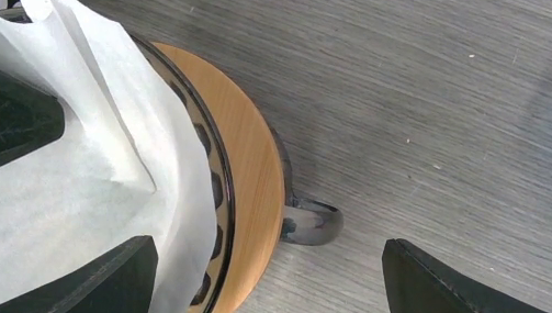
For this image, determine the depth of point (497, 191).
10.3 in
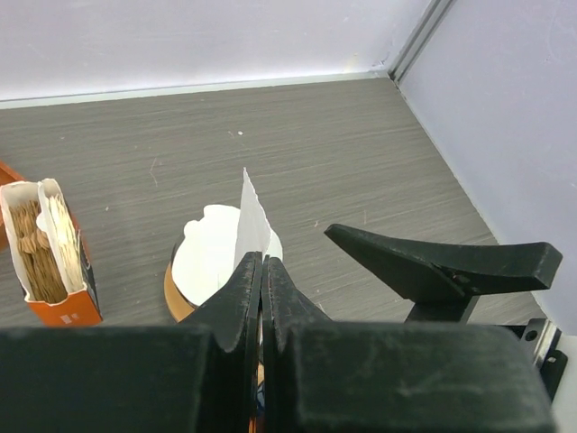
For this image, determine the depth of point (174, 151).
24.7 in
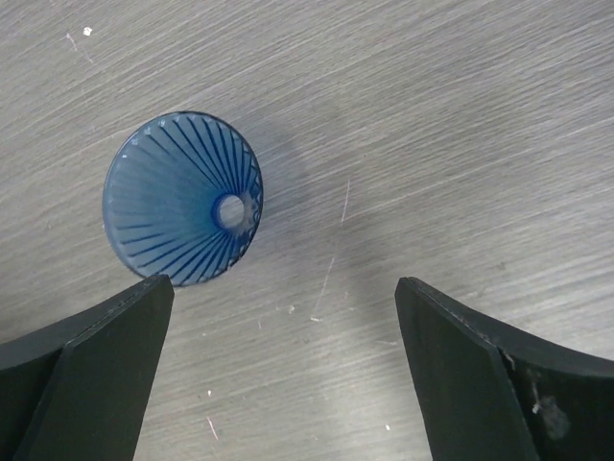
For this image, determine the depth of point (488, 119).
10.3 in
